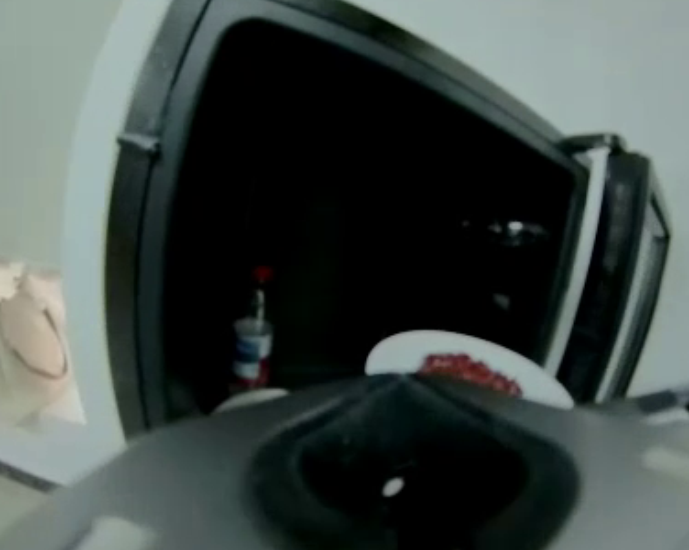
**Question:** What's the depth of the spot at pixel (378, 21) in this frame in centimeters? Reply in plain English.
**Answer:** The camera is separated from the spot at pixel (378, 21) by 11.9 centimetres.

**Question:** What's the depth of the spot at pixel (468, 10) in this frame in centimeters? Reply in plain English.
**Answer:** The camera is separated from the spot at pixel (468, 10) by 35.5 centimetres.

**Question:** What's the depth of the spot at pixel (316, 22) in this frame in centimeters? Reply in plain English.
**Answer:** The camera is separated from the spot at pixel (316, 22) by 11.3 centimetres.

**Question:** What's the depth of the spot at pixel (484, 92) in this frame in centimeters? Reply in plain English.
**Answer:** The camera is separated from the spot at pixel (484, 92) by 15.0 centimetres.

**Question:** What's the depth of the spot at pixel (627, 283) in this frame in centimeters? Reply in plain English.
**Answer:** The camera is separated from the spot at pixel (627, 283) by 16.6 centimetres.

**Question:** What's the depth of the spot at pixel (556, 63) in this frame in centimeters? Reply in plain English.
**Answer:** The camera is separated from the spot at pixel (556, 63) by 38.5 centimetres.

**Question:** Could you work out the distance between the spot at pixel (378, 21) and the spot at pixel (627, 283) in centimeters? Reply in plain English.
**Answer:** The Euclidean distance from the spot at pixel (378, 21) to the spot at pixel (627, 283) measures 28.6 centimetres.

